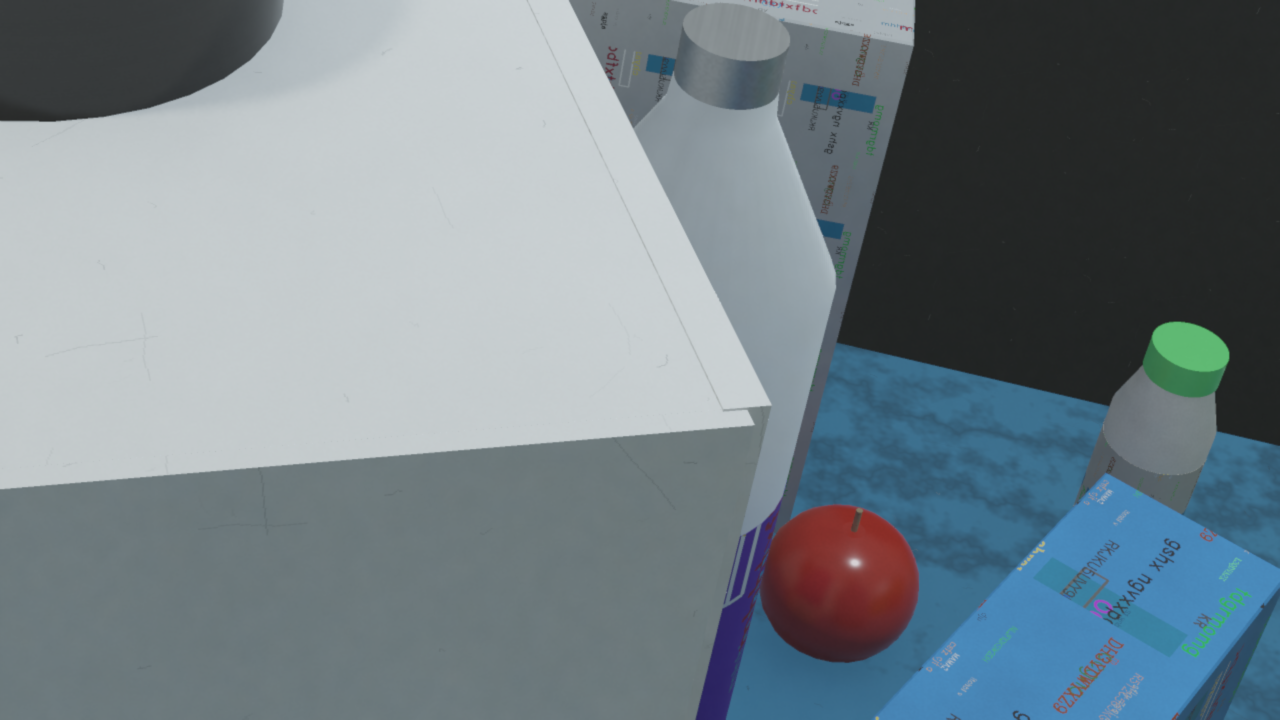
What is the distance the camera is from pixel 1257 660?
0.931 metres

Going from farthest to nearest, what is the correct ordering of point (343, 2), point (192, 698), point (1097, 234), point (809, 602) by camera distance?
point (1097, 234), point (809, 602), point (343, 2), point (192, 698)

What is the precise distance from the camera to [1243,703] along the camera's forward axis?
2.987 feet

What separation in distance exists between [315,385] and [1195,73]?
1022mm

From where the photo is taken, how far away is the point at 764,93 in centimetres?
63.8

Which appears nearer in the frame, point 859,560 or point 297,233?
point 297,233

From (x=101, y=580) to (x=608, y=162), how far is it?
11.6 centimetres

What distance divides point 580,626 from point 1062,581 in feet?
1.097

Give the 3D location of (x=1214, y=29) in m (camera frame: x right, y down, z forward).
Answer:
(0.313, -0.180, 1.264)

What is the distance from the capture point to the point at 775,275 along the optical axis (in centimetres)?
65.7

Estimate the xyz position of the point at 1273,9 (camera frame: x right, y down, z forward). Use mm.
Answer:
(342, -189, 1250)

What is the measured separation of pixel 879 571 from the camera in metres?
0.862

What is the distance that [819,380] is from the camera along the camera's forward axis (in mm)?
894

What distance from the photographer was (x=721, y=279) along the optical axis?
2.133 feet

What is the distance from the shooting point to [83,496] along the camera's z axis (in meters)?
0.315

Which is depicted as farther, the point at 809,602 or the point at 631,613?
the point at 809,602

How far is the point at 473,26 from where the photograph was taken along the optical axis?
0.420m

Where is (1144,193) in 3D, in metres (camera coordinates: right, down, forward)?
(0.290, -0.096, 1.333)

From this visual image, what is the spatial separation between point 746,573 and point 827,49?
0.633 ft

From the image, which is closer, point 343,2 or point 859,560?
point 343,2

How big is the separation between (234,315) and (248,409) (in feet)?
0.070

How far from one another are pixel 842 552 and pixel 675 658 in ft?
1.619

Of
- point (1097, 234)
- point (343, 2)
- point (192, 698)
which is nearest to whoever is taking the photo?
point (192, 698)
